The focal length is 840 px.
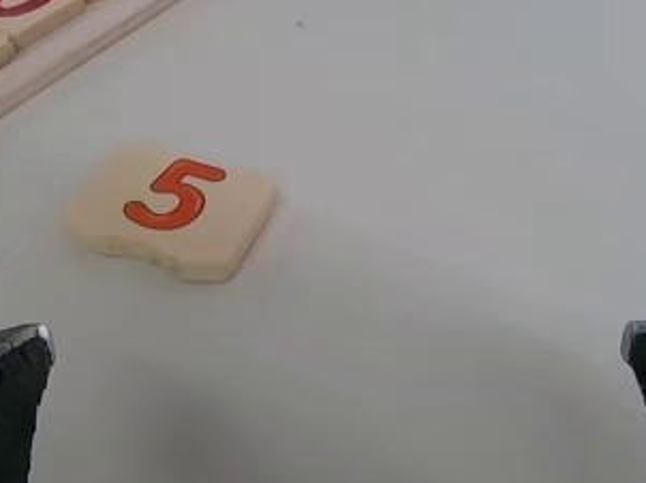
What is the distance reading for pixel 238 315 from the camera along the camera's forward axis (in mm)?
144

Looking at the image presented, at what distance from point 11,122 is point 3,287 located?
0.05m

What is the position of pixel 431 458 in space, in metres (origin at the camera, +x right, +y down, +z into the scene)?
(0.016, 0.032, 0.124)

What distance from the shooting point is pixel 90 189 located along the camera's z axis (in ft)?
0.54

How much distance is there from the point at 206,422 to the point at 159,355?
0.02 meters

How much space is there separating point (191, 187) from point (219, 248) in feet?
0.06

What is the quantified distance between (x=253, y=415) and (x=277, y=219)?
0.05 m

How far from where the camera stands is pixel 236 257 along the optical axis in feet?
0.50

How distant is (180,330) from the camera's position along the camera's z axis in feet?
0.46

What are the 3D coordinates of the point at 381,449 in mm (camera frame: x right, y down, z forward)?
(9, 31, 125)

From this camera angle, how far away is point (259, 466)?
0.12m

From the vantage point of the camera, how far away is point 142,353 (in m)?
0.14

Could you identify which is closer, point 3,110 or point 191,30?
point 3,110

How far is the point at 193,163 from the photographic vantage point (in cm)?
16.9

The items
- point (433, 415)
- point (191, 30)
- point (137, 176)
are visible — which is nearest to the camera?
point (433, 415)

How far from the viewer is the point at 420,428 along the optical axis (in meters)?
0.13

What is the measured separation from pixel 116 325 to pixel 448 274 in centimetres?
6.0

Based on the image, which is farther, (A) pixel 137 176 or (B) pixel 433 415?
(A) pixel 137 176

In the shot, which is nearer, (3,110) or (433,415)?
(433,415)

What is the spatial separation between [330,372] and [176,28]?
0.11 meters

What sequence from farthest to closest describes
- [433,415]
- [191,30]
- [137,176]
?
[191,30]
[137,176]
[433,415]

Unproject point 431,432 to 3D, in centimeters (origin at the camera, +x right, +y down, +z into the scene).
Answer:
(1.6, 2.9, 12.7)

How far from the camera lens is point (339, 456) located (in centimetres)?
12.4
